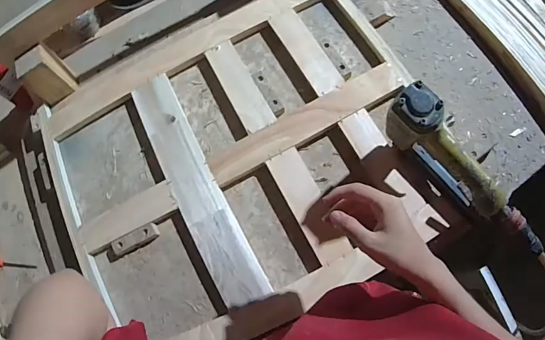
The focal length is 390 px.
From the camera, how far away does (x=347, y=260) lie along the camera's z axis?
0.540 meters

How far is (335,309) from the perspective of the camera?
42.4 cm

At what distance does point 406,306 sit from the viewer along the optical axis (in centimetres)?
37.6

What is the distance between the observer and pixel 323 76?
0.618 meters

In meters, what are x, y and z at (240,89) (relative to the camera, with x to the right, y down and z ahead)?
(-0.052, -0.132, 0.621)

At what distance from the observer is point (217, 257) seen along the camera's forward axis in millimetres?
558

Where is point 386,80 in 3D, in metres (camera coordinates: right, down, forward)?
(0.190, -0.146, 0.609)

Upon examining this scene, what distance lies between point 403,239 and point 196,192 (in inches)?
13.13

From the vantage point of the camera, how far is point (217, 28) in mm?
670

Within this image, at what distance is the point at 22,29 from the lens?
21.39 inches

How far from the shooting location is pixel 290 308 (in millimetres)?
531

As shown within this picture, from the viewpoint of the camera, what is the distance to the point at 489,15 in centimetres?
63.1

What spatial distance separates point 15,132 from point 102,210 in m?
0.360

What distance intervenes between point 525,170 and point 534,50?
0.789ft

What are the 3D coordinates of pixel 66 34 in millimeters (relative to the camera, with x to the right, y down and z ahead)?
(-468, -299, 746)
